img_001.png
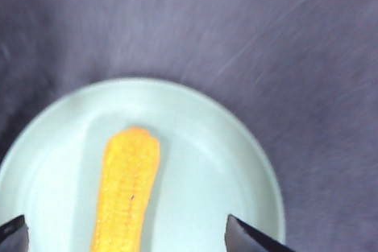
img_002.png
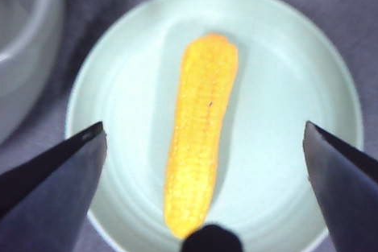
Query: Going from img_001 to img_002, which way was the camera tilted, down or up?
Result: down
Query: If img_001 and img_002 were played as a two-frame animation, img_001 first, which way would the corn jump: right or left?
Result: right
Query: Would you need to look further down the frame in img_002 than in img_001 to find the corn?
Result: no
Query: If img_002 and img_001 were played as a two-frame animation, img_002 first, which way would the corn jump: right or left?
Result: left
